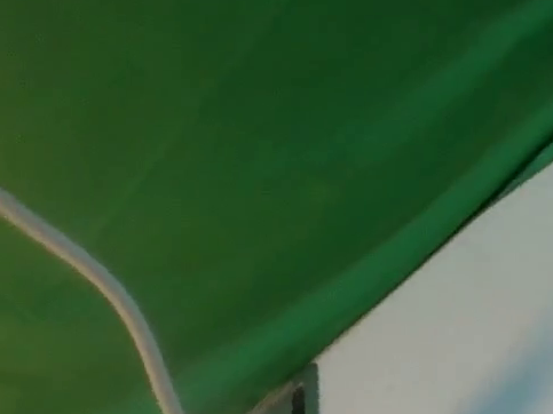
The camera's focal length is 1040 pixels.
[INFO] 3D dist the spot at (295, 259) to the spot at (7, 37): 23.3 centimeters.
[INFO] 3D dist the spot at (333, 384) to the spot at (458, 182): 16.4 centimeters.
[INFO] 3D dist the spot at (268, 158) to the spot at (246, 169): 1.7 centimeters.
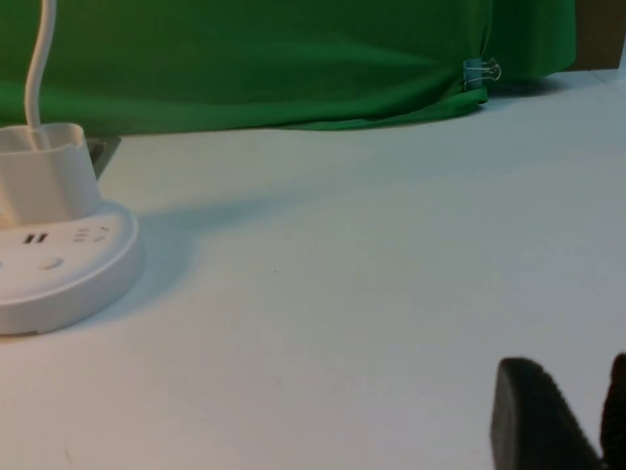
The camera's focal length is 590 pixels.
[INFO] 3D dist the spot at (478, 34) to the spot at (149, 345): 48.1 centimeters.
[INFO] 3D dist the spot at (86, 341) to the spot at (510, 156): 40.7 centimeters.
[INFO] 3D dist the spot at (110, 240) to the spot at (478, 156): 34.8 centimeters.
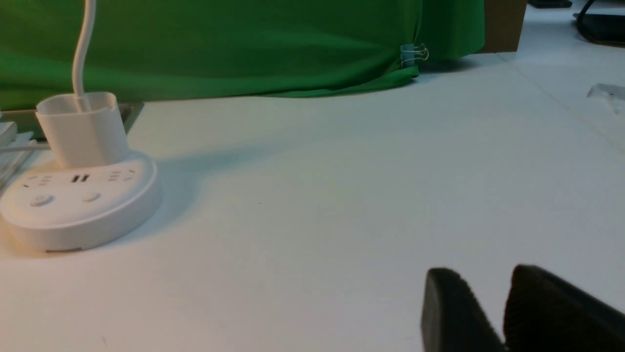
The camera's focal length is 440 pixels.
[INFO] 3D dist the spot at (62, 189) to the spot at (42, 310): 11.4 centimeters.
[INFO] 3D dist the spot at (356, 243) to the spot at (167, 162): 25.0 centimeters.
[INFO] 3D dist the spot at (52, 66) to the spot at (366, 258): 54.4 centimeters.
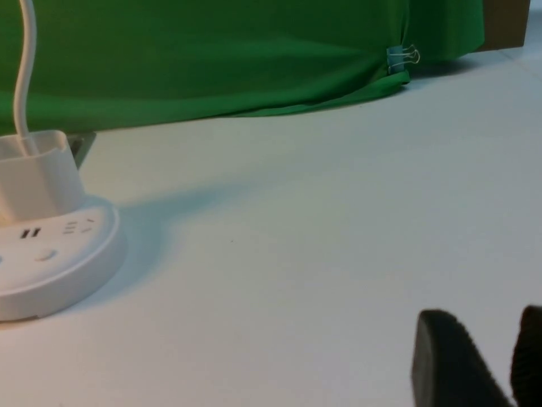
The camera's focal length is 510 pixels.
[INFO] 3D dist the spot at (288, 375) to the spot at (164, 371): 7.7 centimeters.
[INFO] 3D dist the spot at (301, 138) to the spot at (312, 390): 35.0 centimeters.
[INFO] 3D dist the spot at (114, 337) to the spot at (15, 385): 6.2 centimeters.
